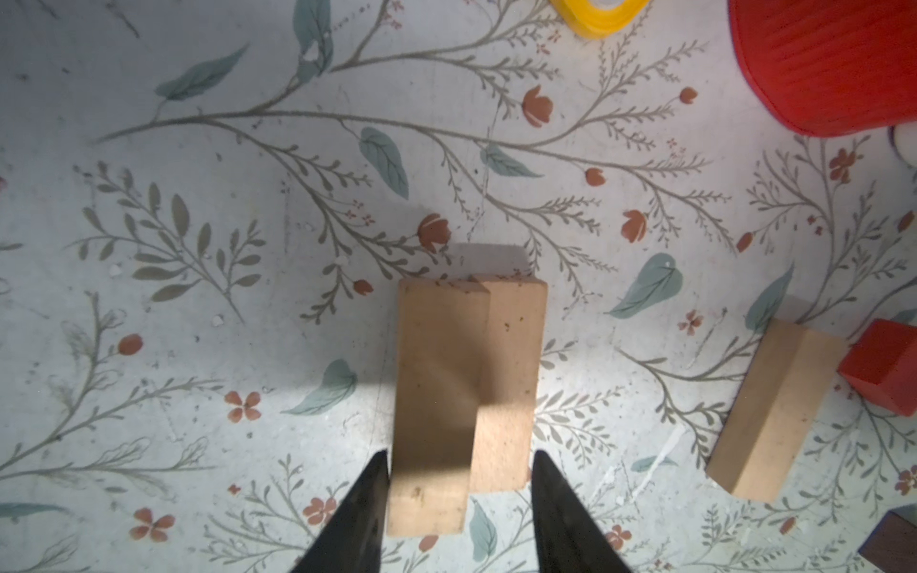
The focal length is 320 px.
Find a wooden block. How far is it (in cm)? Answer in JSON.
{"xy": [797, 356], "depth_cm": 13.3}
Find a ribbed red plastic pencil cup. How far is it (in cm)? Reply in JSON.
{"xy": [826, 56], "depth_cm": 10.0}
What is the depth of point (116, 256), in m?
0.099
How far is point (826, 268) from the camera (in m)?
0.145
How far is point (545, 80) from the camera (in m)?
0.110
